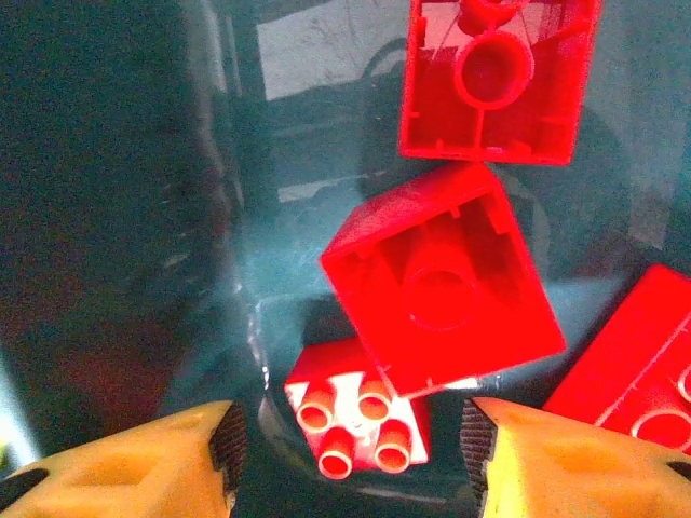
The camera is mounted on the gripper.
The surface at x=89, y=71 is it farther from camera than the surface at x=627, y=368?

No

In this picture, how far from the camera is the small red lego at pixel x=356, y=426?

112 millimetres

Depth reading at the surface at x=207, y=68?

102 millimetres

From where the camera sits, does the surface at x=217, y=453 lie nearer than the surface at x=281, y=151?

Yes

